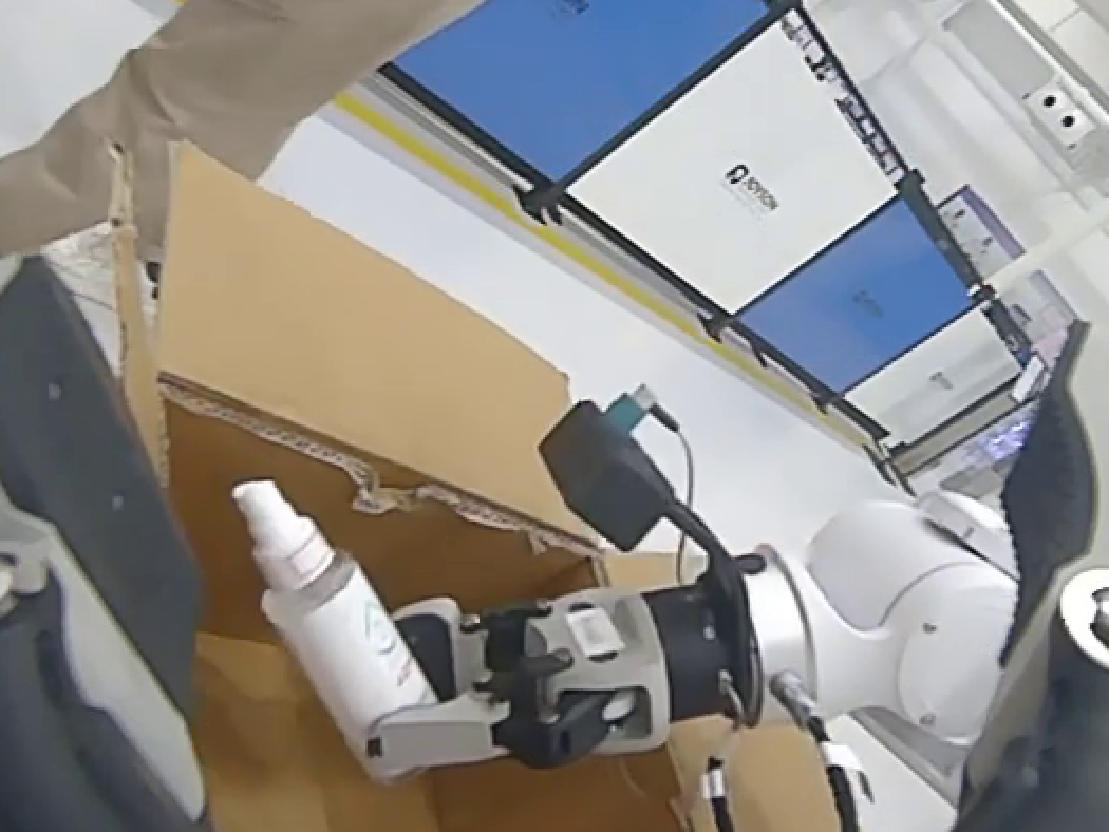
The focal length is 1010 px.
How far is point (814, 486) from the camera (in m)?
4.504
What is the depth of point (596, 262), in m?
3.807
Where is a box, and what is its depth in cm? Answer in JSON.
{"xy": [336, 374], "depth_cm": 46.6}
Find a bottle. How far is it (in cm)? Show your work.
Location: (326, 609)
Edge pixels: (279, 635), (366, 578)
Span in the image = sqrt((366 - 279)^2 + (635 - 578)^2) = 104 px
Actual span: about 3.9 cm
Distance from the camera = focal length * actual span / span in the image = 1010 * 3.9 / 104 = 37.9 cm
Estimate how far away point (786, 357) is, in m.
5.026
